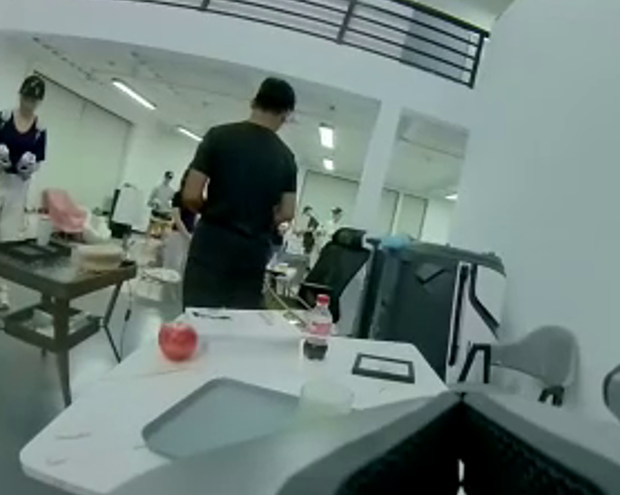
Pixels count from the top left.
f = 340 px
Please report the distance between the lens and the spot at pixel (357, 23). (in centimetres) roughly 321.0 cm
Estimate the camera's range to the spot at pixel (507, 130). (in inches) roughly 84.5 in
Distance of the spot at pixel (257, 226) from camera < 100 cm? no
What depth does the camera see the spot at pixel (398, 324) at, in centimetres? roughly 166.2 cm
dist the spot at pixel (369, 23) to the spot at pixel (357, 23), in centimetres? roughly 13.2 cm
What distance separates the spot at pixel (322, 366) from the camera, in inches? roughly 32.4 in
